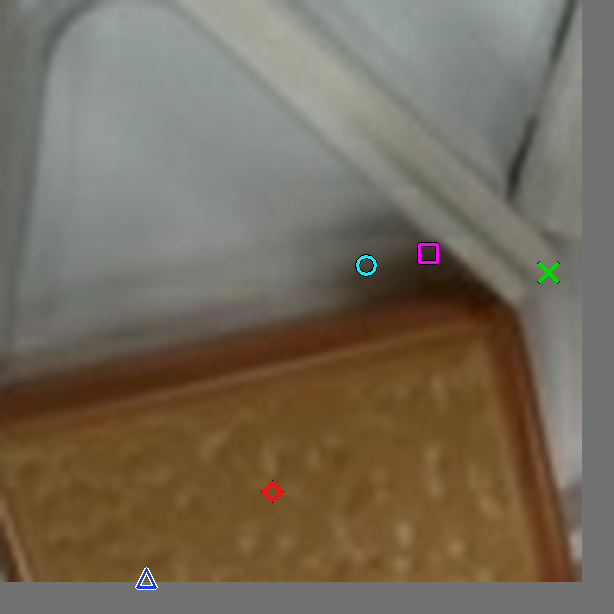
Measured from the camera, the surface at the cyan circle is 0.139 metres away.
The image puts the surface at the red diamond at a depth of 0.137 metres.
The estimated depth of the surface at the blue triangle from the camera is 0.142 metres.
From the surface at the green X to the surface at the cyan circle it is 0.028 metres.
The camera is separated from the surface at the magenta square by 0.137 metres.
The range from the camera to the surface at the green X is 0.123 metres.
